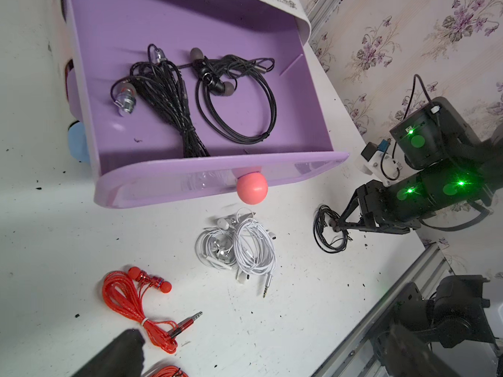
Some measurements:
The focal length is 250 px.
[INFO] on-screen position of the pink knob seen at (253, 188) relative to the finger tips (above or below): above
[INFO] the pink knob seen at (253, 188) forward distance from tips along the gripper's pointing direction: 0.104 meters
